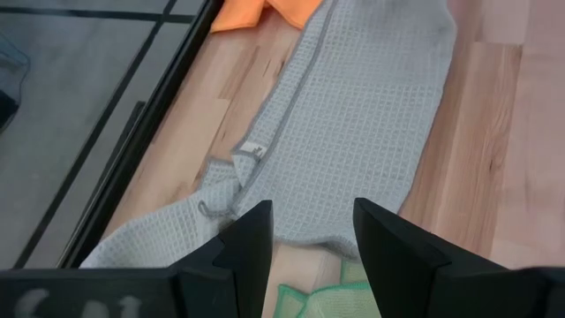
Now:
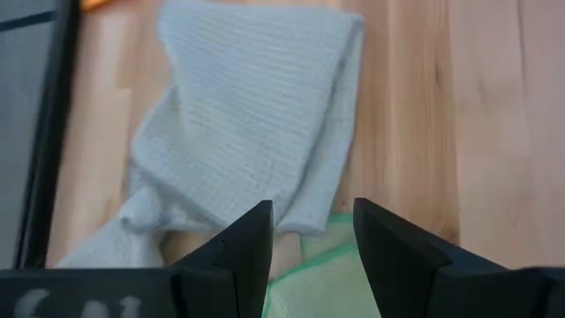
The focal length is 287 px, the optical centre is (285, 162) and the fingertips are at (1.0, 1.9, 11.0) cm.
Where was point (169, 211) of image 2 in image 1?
[238, 204]
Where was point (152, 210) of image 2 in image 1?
[226, 200]
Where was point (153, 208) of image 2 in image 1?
[227, 198]
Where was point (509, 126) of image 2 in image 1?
[547, 227]
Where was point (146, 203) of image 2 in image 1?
[222, 194]
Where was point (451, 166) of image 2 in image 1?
[488, 244]
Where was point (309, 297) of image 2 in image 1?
[340, 311]
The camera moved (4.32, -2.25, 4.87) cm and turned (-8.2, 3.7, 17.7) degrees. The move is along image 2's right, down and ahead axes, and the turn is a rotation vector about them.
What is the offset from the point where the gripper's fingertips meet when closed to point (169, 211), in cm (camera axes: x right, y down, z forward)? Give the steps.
Match in image 1: (238, 204)
Lens distortion: small
With the camera's turn undone = (238, 204) rotated by (8.2, -3.7, -17.7) degrees = (229, 179)
Parallax in x = 229 - 169 = 60 px
Pixels from centre = 229 - 285 = -56 px
Depth = (focal length × move right - pixels from centre × move ahead) / parallax = (287 × 4.32 - (-56) × 4.87) / 60 = (1239.84 - (-272.72)) / 60 = 1512.56 / 60 = 25.2 cm
Right of the camera = (x - centre x) × depth / focal length = (169 - 285) × 25.2 / 287 = -10.2 cm
Down from the camera = (y - centre y) × depth / focal length = (211 - 162) × 25.2 / 287 = 4.3 cm
From the fingertips = (right, down, depth) - fingertips = (-10.2, 4.3, 25.2) - (1.0, 1.9, 11.0) = (-11.2, 2.4, 14.2) cm
Between the fingers? no
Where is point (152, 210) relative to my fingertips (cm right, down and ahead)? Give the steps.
Match in image 1: (226, 200)
Lens distortion: small
With the camera's turn undone = (226, 200) rotated by (8.2, -3.7, -17.7) degrees = (216, 179)
Parallax in x = 216 - 152 = 64 px
Pixels from centre = 216 - 285 = -69 px
Depth = (focal length × move right - pixels from centre × move ahead) / parallax = (287 × 4.32 - (-69) × 4.87) / 64 = (1239.84 - (-336.03)) / 64 = 1575.87 / 64 = 24.6 cm
Right of the camera = (x - centre x) × depth / focal length = (152 - 285) × 24.6 / 287 = -11.4 cm
Down from the camera = (y - centre y) × depth / focal length = (210 - 162) × 24.6 / 287 = 4.1 cm
From the fingertips = (right, down, depth) - fingertips = (-11.4, 4.1, 24.6) - (1.0, 1.9, 11.0) = (-12.4, 2.2, 13.6) cm
Between the fingers? no
